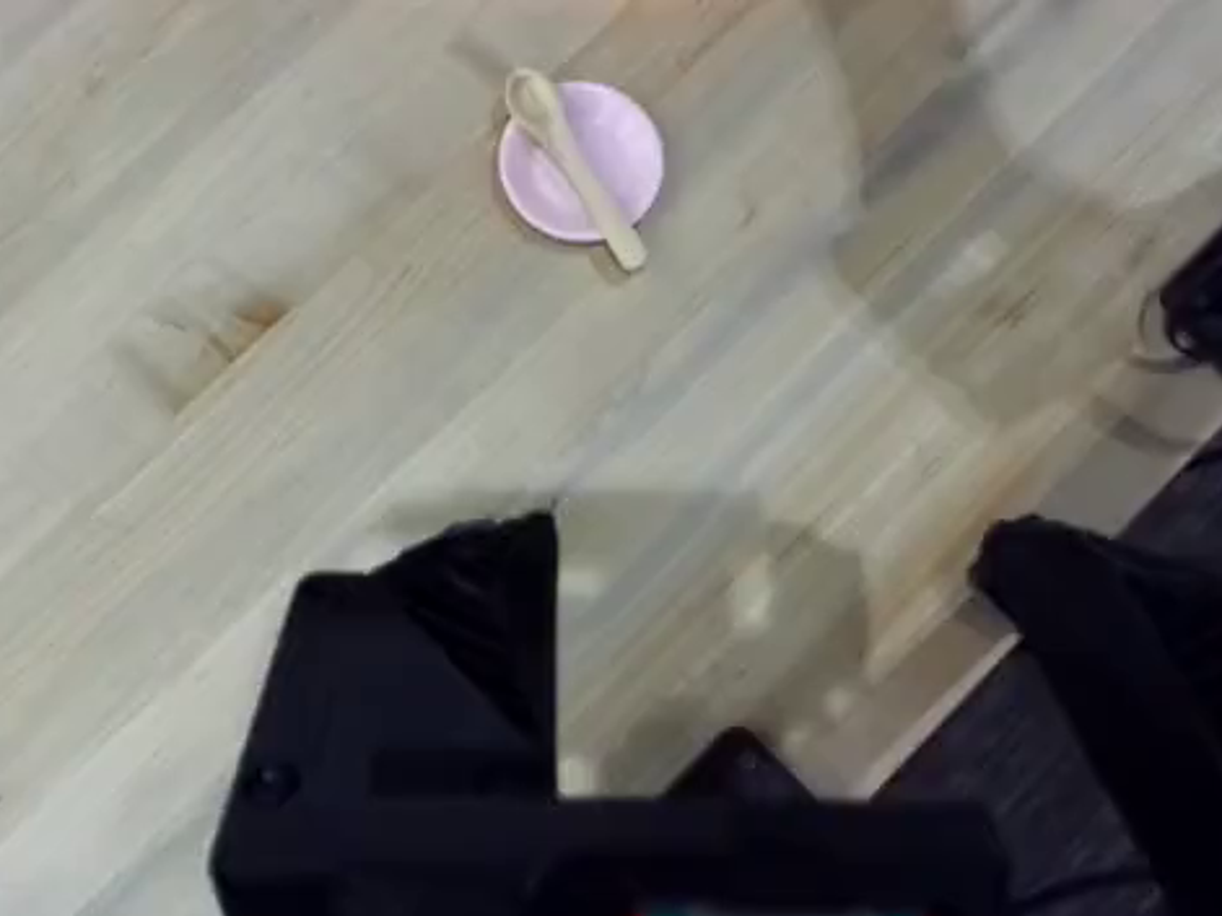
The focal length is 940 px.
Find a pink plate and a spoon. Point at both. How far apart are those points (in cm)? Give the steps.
Pink plate: pixel (616, 133), depth ≈ 45.9 cm
Spoon: pixel (530, 92), depth ≈ 45.6 cm
Offset across the image ≈ 4.6 cm
Depth offset = 45.9 - 45.6 = 0.3 cm
Distance = √(offset across the image² + depth offset²) = √(4.6² + 0.3²) = 4.6 cm
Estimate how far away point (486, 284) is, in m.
0.457
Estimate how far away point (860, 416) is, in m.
0.461
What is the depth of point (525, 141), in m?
0.455
